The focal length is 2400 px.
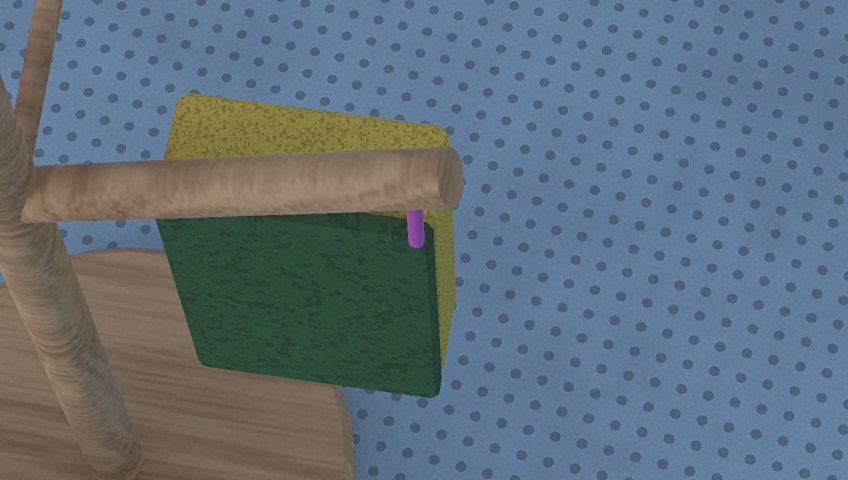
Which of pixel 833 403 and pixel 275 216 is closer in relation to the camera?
pixel 275 216

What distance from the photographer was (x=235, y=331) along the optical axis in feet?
1.961

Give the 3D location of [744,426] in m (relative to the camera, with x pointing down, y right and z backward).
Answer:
(0.057, 0.098, -0.732)

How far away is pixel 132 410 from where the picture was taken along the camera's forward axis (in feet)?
2.372

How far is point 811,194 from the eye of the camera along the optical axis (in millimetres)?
764

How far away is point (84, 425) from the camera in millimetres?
665

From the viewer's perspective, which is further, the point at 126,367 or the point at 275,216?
the point at 126,367

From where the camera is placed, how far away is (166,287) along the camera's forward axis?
73.9cm

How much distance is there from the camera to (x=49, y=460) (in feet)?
2.352

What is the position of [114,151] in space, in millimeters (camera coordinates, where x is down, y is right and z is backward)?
(-29, -100, -775)

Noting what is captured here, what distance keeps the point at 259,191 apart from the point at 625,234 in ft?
0.871

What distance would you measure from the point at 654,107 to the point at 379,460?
0.149 meters

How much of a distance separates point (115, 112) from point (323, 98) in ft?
0.222

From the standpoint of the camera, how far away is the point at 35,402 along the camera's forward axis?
2.377 feet

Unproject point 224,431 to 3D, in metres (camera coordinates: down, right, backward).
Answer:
(0.057, -0.060, -0.720)

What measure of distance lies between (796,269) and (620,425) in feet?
0.252

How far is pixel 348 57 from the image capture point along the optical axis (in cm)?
78.7

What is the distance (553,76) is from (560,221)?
0.052m

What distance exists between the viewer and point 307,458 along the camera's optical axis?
0.715 metres

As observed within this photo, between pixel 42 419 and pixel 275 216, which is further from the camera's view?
pixel 42 419

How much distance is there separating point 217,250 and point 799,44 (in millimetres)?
297
